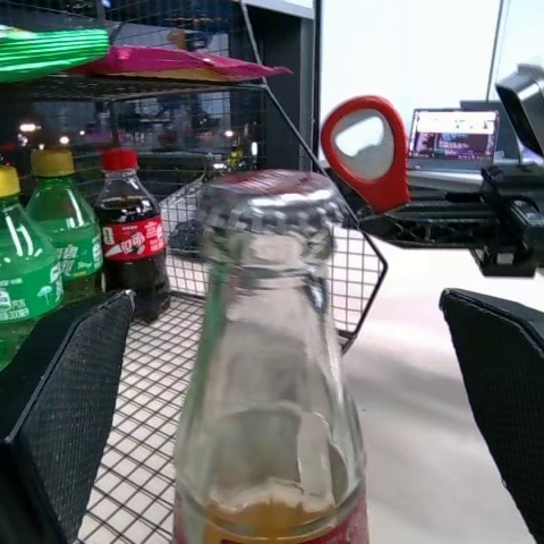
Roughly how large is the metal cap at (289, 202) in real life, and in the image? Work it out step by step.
Actual size ≈ 3.0 cm
Opposite edges: (204, 199), (340, 204)
Size in pixels = √((340 - 204)² + (204 - 199)²) = 136 px
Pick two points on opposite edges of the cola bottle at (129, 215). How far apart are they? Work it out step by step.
Actual size ≈ 16.8 cm
Opposite edges: (121, 149), (142, 320)
Size in pixels = √((142 - 121)² + (320 - 149)²) = 172 px
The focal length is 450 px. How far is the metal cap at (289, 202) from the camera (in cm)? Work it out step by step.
Depth = focal length · actual size / size in pixels = 450 · 3.0 / 136 = 9.9 cm
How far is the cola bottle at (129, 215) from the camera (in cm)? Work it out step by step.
Depth = focal length · actual size / size in pixels = 450 · 16.8 / 172 = 44.0 cm
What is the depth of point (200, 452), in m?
0.108
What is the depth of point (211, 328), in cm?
10.3
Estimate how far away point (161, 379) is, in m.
0.352
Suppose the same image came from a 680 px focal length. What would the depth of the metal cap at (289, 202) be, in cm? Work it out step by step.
Depth = focal length · actual size / size in pixels = 680 · 3.0 / 136 = 15.0 cm
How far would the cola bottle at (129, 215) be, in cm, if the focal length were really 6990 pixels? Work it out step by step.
Depth = focal length · actual size / size in pixels = 6990 · 16.8 / 172 = 682.7 cm
